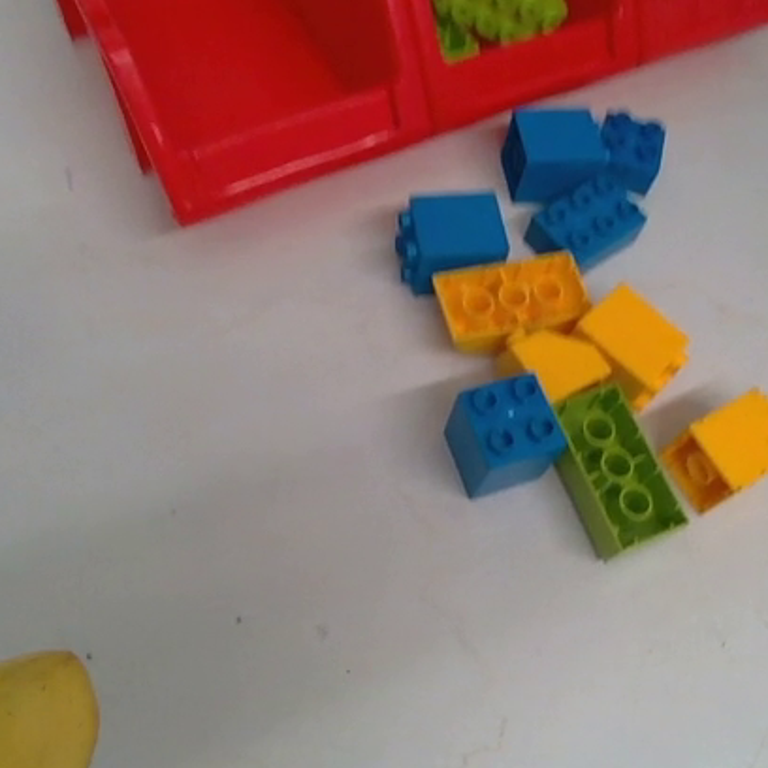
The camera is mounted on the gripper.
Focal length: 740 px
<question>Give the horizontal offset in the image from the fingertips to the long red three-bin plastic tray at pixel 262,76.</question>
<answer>left: 9.6 centimetres</answer>
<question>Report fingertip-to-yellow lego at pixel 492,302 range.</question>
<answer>22.9 centimetres</answer>
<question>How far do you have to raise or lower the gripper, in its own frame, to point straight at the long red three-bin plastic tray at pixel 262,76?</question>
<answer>up: 6.5 centimetres</answer>
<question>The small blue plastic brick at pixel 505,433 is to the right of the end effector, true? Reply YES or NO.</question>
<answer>YES</answer>
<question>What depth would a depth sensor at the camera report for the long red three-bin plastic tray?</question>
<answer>36.3 centimetres</answer>
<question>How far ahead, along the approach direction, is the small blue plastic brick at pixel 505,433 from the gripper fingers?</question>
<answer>16.8 centimetres</answer>
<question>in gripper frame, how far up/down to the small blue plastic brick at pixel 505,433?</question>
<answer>down: 5.0 centimetres</answer>
